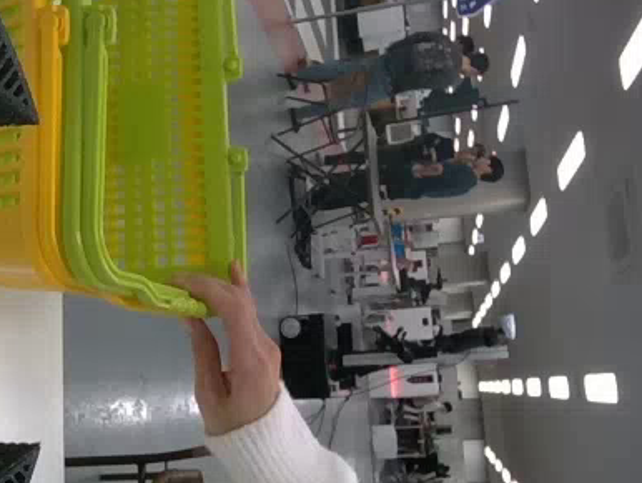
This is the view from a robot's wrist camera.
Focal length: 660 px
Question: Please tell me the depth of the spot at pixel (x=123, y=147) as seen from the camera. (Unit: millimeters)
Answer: 577

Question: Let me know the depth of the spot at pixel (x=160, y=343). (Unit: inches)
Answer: 101.5

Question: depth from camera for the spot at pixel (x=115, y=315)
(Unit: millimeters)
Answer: 2236

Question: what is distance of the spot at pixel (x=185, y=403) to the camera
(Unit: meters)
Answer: 2.763

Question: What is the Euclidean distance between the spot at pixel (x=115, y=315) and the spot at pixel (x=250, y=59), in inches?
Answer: 113.6

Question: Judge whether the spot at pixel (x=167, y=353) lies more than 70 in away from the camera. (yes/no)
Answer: Yes

